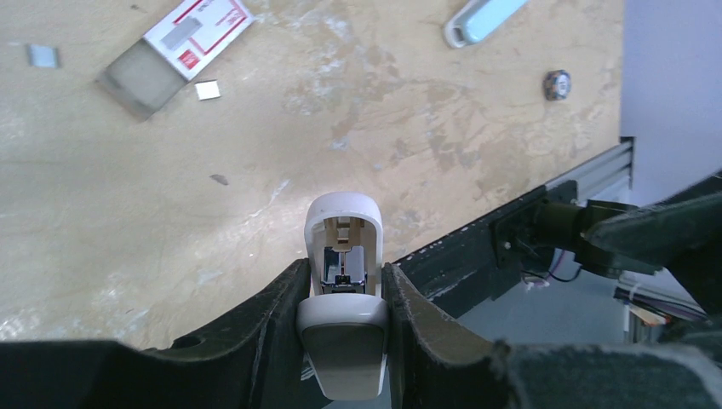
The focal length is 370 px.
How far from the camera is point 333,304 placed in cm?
10.6

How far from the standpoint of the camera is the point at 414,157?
0.392 metres

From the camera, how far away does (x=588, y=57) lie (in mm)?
548

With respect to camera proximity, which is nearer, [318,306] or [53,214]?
[318,306]

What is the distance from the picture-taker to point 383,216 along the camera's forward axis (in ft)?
1.255

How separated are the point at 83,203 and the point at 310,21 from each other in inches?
8.57

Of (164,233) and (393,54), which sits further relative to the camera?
(393,54)

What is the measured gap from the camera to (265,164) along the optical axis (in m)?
0.305

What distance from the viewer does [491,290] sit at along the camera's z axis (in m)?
0.495

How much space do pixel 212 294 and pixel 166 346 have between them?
0.168 feet

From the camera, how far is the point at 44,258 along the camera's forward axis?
0.235m

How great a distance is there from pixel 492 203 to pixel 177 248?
0.371 m

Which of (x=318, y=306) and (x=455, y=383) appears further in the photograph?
(x=318, y=306)

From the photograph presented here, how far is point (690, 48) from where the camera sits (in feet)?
1.823

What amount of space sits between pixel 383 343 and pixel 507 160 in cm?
42.0

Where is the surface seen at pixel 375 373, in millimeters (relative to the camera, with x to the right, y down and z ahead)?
(3, 61, 135)

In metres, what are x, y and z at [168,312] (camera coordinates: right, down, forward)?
(-0.155, 0.081, 0.283)

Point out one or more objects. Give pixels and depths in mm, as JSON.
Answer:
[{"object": "white stapler", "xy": [343, 247], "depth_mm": 131}, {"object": "bench", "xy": [170, 187], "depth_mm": 269}]
